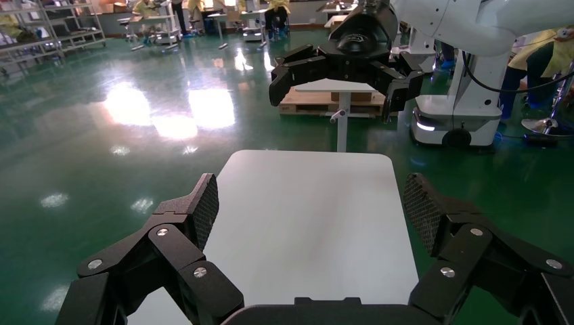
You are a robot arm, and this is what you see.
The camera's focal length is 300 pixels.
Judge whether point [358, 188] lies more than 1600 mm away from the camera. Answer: nope
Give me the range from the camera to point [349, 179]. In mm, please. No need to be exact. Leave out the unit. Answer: 865
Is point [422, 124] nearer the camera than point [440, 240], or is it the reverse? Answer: point [440, 240]
